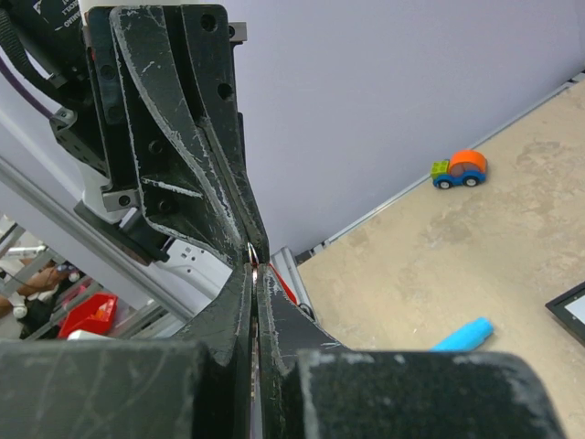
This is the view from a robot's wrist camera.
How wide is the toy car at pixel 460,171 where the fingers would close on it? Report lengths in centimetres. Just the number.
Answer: 6.3
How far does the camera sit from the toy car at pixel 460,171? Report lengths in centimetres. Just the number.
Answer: 75.3
